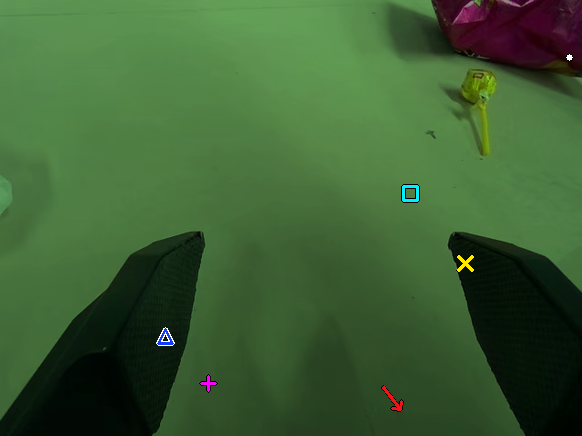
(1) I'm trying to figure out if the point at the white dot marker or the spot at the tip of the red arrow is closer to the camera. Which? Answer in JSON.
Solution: {"result": "spot at the tip of the red arrow"}
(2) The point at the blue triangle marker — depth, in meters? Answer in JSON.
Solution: {"result_m": 0.073}
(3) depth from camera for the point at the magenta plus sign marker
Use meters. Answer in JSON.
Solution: {"result_m": 0.102}
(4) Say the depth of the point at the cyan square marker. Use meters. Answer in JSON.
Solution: {"result_m": 0.174}
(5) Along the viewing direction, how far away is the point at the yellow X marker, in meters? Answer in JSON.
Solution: {"result_m": 0.094}
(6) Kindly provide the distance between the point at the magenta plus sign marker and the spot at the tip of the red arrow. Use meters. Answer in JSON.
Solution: {"result_m": 0.056}
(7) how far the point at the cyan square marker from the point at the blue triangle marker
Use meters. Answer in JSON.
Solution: {"result_m": 0.136}
